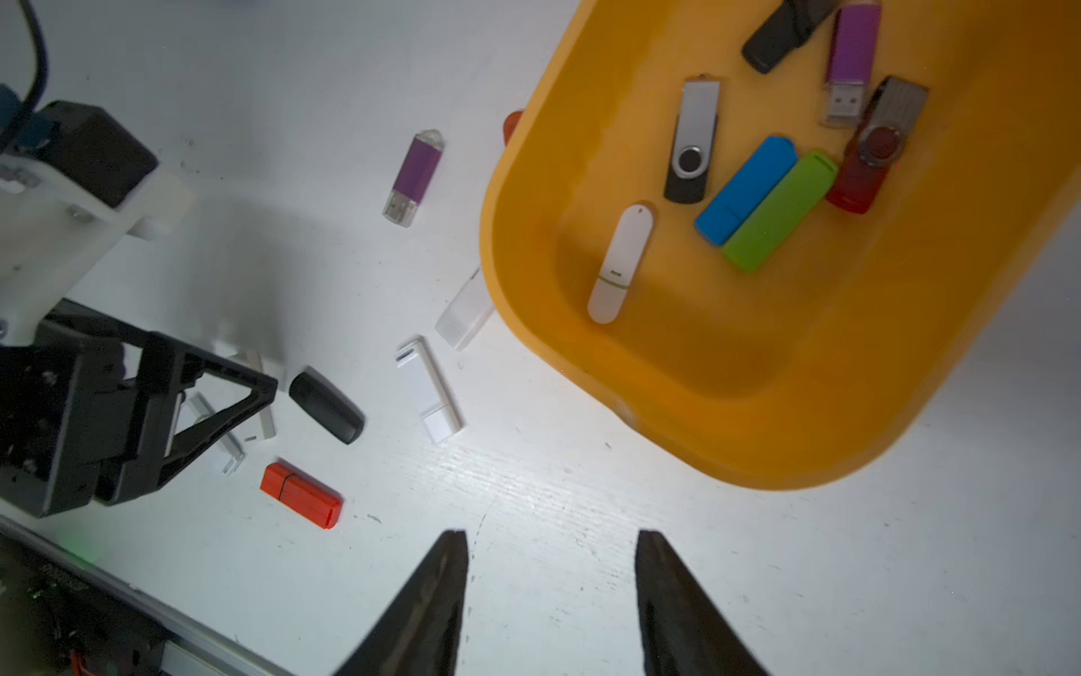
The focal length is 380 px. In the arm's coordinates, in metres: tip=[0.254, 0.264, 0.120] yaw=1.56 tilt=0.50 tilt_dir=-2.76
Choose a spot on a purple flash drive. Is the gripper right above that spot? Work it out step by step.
Purple flash drive: at (425, 151)
Where the gripper would land: (583, 436)
Gap right in the image ~ -0.091 m
Gap up in the image ~ 0.148 m
Image right, in the arm's axes = (cos(yaw), sin(yaw)) = (cos(1.56), sin(1.56)) = (0.011, 1.000)
Image up, in the arm's axes = (-sin(yaw), cos(yaw)) = (-1.000, 0.011)
Move = gap right * image right + gap up * image up = -0.091 * (0.011, 1.000) + 0.148 * (-1.000, 0.011) = (-0.149, -0.089) m
New position = tip + move = (0.254, 0.264) + (-0.149, -0.089) = (0.105, 0.175) m
Distance to move = sqrt((-0.149)**2 + (-0.089)**2) = 0.174 m
Lined up (within 0.02 m)? 0.174 >= 0.02, so no
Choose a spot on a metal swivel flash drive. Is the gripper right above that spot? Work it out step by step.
Metal swivel flash drive: at (696, 125)
Where the gripper would land: (583, 436)
Gap right in the image ~ 0.053 m
Gap up in the image ~ 0.146 m
Image right, in the arm's axes = (cos(yaw), sin(yaw)) = (cos(1.56), sin(1.56)) = (0.011, 1.000)
Image up, in the arm's axes = (-sin(yaw), cos(yaw)) = (-1.000, 0.011)
Move = gap right * image right + gap up * image up = 0.053 * (0.011, 1.000) + 0.146 * (-1.000, 0.011) = (-0.145, 0.055) m
New position = tip + move = (0.254, 0.264) + (-0.145, 0.055) = (0.109, 0.319) m
Distance to move = sqrt((-0.145)**2 + 0.055**2) = 0.155 m
Lined up (within 0.02 m)? 0.155 >= 0.02, so no
